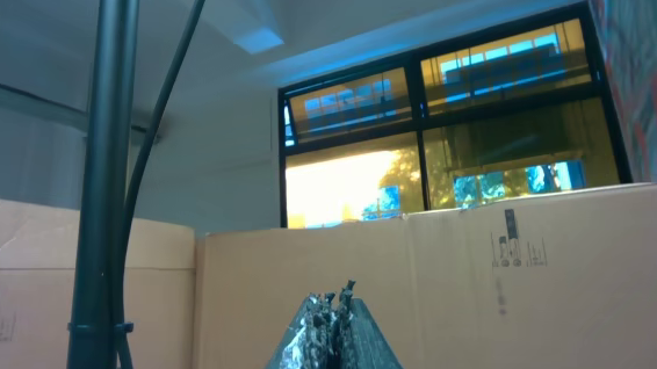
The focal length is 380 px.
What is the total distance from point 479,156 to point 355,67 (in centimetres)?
120.6

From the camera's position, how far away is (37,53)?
3202 millimetres

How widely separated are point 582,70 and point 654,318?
7.424ft

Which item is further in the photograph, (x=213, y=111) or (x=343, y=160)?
(x=213, y=111)

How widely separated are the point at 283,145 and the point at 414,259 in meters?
2.467

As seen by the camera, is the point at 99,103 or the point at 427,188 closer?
the point at 99,103

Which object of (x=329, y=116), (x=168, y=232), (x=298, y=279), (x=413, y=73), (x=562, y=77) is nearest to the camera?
(x=298, y=279)

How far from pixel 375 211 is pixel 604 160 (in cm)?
154.9

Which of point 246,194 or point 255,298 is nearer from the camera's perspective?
point 255,298

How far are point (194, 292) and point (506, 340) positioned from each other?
93.8 centimetres

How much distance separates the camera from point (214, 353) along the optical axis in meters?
1.145

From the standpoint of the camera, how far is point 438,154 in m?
2.756

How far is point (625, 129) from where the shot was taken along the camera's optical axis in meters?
2.101

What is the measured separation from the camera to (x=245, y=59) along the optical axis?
10.028ft

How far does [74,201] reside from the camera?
11.320 ft

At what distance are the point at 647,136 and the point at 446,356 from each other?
1.735 meters

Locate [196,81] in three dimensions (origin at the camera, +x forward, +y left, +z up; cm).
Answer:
(331.1, 115.0, 90.0)

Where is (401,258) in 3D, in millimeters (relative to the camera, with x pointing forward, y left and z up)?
(916, -177, -179)

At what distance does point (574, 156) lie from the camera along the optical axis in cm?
239.1

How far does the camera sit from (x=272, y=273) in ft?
3.554

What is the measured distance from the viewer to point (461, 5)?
2.375 meters

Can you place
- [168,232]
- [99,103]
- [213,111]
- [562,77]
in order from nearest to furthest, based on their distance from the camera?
[99,103] → [168,232] → [562,77] → [213,111]

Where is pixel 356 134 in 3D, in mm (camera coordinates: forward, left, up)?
(3020, -231, 406)
